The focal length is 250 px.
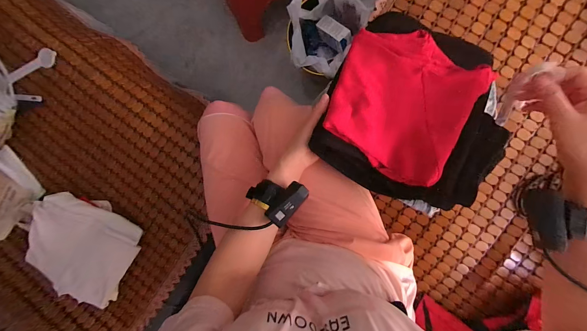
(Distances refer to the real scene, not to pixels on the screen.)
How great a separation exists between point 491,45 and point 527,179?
252 mm

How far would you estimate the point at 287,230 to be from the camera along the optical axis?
0.48 meters

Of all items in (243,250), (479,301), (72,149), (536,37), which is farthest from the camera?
(72,149)

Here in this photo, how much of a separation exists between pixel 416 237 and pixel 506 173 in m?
0.20

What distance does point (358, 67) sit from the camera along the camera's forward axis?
0.38 metres

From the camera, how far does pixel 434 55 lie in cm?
37.2

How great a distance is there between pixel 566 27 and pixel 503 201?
1.037 ft

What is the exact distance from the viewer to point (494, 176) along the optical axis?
46.2 cm

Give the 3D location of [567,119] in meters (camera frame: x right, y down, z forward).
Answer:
(0.322, -0.054, 0.290)

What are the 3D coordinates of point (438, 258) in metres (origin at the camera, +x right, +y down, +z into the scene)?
(0.291, 0.186, 0.493)

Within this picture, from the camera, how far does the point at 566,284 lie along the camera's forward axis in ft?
0.97

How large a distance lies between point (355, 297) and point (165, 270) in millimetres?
474

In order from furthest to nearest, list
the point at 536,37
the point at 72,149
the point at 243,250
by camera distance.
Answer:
1. the point at 72,149
2. the point at 536,37
3. the point at 243,250

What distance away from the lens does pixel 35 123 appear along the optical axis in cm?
52.7

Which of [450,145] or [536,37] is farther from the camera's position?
[536,37]

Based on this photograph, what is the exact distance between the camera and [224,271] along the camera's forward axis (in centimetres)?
33.8

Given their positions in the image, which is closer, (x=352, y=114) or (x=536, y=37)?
(x=352, y=114)

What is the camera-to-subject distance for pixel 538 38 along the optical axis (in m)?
0.43

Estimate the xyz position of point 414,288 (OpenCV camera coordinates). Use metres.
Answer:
(0.217, 0.220, 0.442)

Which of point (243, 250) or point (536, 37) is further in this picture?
point (536, 37)

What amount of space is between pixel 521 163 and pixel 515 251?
167 mm

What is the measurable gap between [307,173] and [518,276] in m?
0.45

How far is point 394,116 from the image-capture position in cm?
38.2
